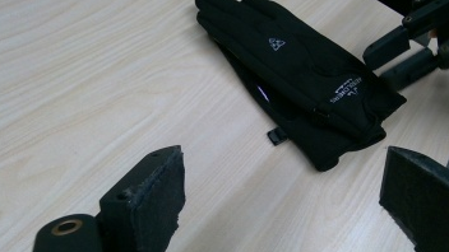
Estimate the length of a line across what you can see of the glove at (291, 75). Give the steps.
Actual size ≈ 21.3 cm
Edges: (199, 11), (381, 138)
Size in the image = sqrt((381 - 199)^2 + (138 - 11)^2) = 222 px
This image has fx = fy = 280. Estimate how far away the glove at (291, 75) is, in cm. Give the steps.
Distance = focal length * actual size / size in the image = 280 * 21.3 / 222 = 26.9 cm
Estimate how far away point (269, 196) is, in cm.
20.8
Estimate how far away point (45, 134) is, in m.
0.197
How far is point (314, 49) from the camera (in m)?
0.284
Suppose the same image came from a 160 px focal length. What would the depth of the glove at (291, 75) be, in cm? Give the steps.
Distance = focal length * actual size / size in the image = 160 * 21.3 / 222 = 15.4 cm
